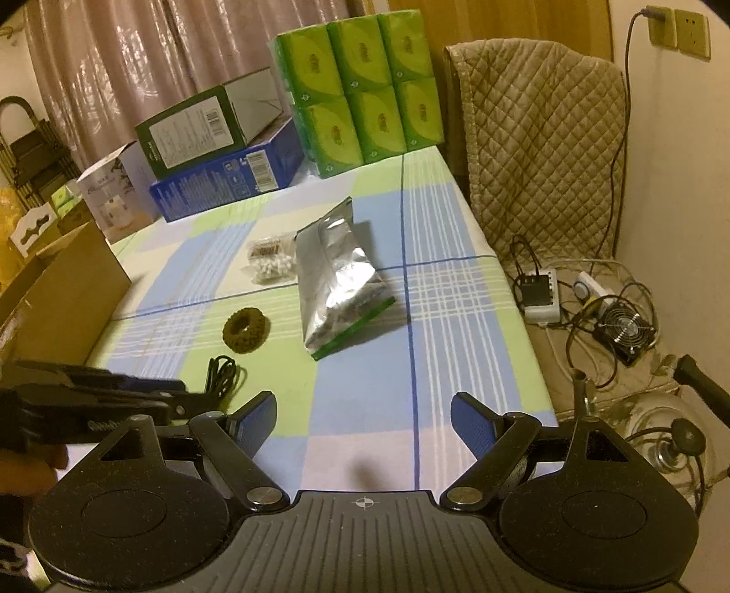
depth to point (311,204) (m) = 0.486
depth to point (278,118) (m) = 0.639
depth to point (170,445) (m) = 0.075
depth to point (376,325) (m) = 0.290
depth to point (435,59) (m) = 0.507
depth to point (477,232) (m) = 0.354
